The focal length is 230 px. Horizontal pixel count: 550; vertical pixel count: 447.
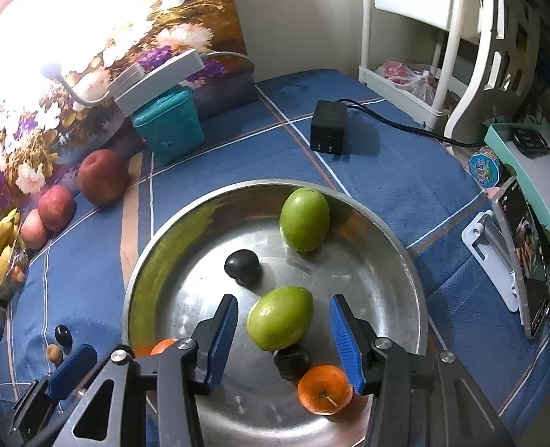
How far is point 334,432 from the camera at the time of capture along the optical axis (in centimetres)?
10.7

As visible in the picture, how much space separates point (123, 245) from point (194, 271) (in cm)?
10.5

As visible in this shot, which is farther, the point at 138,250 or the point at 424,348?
the point at 138,250

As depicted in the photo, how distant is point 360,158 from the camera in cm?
25.2

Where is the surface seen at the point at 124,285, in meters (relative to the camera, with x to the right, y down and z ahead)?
(-0.159, 0.062, 0.196)

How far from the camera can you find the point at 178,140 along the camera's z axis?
0.889 feet

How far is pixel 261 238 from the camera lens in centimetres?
21.0

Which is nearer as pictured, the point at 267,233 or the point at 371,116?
the point at 267,233

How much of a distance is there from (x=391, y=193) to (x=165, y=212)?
0.818 feet

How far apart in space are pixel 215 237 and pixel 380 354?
0.578 ft

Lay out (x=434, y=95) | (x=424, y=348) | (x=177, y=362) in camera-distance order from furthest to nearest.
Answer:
(x=434, y=95) → (x=424, y=348) → (x=177, y=362)

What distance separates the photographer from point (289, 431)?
0.388ft

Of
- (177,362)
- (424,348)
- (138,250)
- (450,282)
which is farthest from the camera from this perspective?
(138,250)

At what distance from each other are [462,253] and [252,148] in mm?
274

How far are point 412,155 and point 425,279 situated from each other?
0.552 ft

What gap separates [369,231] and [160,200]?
0.23m

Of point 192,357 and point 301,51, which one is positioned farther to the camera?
point 301,51

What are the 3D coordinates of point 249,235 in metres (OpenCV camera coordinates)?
(-0.024, 0.011, 0.213)

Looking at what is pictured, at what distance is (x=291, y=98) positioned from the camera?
343 millimetres

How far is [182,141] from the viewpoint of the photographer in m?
0.28

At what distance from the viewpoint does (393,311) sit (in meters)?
0.15

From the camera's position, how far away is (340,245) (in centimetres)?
19.1

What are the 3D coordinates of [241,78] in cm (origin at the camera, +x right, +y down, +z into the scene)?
(-5.5, -23.3, 31.3)
